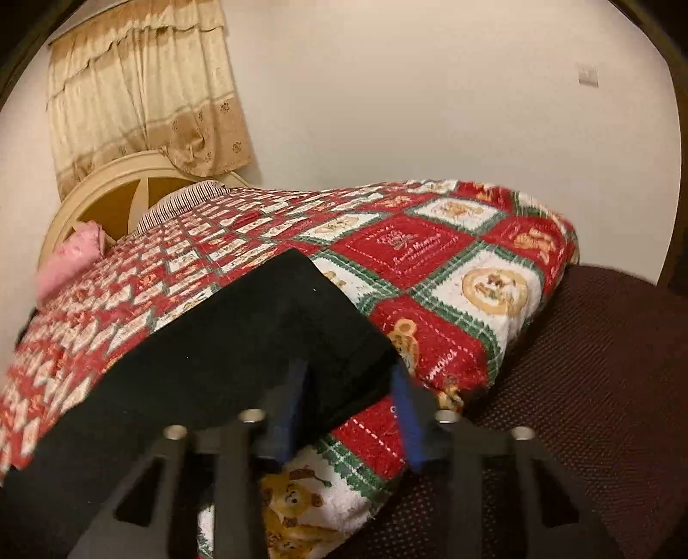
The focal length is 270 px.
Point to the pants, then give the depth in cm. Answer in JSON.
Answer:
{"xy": [224, 357], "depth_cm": 12.7}

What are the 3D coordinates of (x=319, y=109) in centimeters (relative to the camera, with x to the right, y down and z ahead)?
(-17.0, -115.0, 133.6)

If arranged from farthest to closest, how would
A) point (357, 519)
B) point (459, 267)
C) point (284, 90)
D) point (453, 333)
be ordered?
point (284, 90) → point (459, 267) → point (453, 333) → point (357, 519)

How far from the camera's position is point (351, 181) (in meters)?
1.478

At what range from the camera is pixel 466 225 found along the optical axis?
0.222 m

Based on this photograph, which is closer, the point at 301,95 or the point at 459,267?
the point at 459,267

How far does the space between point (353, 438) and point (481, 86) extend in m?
1.095

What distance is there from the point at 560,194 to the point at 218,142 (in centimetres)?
195.1

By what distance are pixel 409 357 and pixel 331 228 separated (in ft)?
0.646

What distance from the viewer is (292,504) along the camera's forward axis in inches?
3.24

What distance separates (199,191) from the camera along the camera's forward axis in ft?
4.200

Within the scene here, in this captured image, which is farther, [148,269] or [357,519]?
[148,269]

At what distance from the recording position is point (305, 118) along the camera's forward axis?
1478 mm

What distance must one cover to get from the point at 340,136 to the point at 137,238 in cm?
125.0

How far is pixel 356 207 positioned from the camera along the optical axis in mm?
361

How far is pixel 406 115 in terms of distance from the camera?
0.955m

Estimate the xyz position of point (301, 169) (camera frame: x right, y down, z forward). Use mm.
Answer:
(-341, -952, 1819)

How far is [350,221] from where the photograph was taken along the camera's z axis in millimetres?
289
